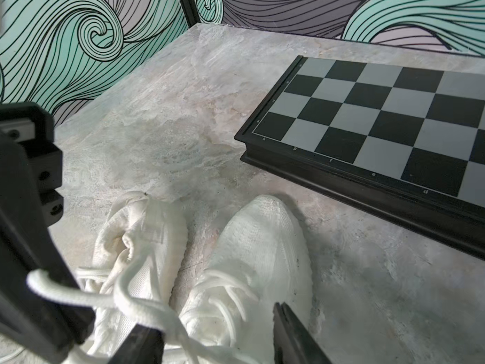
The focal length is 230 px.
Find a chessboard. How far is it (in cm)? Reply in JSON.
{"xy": [434, 138], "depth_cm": 20.0}
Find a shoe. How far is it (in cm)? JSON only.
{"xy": [255, 274], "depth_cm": 18.5}
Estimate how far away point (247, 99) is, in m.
0.387
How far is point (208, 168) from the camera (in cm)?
32.4
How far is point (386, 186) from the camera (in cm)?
19.1
